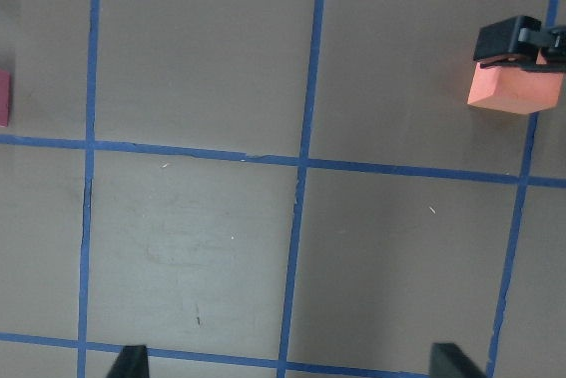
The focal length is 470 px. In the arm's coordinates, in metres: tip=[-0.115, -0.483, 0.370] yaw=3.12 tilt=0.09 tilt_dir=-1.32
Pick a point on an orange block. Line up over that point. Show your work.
Orange block: pixel (504, 89)
Going straight down, the gripper lands at: (280, 233)
Gap right in the image ≈ 0.210 m
Gap up in the image ≈ 0.141 m
Image right, in the arm's axes = (cos(yaw), sin(yaw)) = (cos(3.12), sin(3.12)) = (-1.000, 0.022)
Image up, in the arm's axes = (-sin(yaw), cos(yaw)) = (-0.022, -1.000)
Move = gap right × image right + gap up × image up = 0.210 × (-1.000, 0.022) + 0.141 × (-0.022, -1.000) = (-0.213, -0.136) m
New position = tip + move = (-0.115, -0.483) + (-0.213, -0.136) = (-0.328, -0.619) m
Distance to move = √((-0.213)² + (-0.136)²) = 0.253 m
Lined up before moving (within 0.02 m)? 0.253 ≥ 0.02, so no
